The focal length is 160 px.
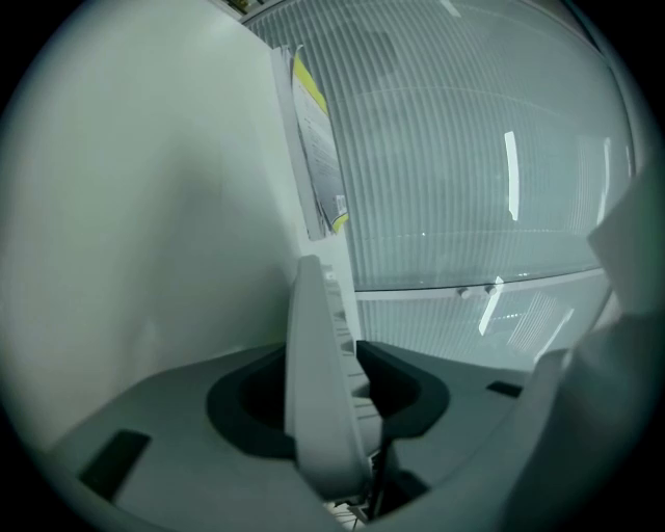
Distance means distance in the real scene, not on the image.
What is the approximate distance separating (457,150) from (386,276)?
0.369 metres

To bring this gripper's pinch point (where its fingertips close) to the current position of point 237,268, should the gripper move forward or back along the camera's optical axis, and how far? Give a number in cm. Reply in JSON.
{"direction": "back", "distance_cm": 2.9}

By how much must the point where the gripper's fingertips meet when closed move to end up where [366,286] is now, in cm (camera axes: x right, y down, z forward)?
(9.1, 1.1, 35.4)

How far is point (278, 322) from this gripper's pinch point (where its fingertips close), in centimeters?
5.1

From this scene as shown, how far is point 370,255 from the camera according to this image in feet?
1.371

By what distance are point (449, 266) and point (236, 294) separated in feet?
1.570

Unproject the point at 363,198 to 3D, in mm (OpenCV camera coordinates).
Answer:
(71, -158, 355)

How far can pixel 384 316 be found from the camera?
50.6cm

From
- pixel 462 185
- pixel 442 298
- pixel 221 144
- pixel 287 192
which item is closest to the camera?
pixel 221 144

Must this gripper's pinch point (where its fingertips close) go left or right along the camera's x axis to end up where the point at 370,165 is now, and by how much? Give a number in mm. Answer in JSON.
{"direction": "right", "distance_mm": 76}

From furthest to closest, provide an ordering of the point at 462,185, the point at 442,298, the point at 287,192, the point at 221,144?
the point at 442,298 → the point at 462,185 → the point at 287,192 → the point at 221,144

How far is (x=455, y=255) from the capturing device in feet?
1.176

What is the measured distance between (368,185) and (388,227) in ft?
0.367

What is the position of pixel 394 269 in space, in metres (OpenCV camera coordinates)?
(0.170, 0.013, 0.422)

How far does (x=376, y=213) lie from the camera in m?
0.364

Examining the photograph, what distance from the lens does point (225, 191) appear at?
0.073 m

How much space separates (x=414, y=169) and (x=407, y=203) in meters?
0.078

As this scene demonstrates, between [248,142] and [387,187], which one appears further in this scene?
[387,187]

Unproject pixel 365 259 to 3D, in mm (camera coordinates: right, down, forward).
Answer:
(88, -16, 427)

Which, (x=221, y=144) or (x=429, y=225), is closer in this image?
(x=221, y=144)

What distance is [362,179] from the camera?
0.334 m

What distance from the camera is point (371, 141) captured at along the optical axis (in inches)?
11.40

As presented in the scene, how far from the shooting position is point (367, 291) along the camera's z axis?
0.452 metres

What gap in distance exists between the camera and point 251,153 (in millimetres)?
90

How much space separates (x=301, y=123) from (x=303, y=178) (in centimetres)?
6.6

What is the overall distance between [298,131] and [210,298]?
170 millimetres
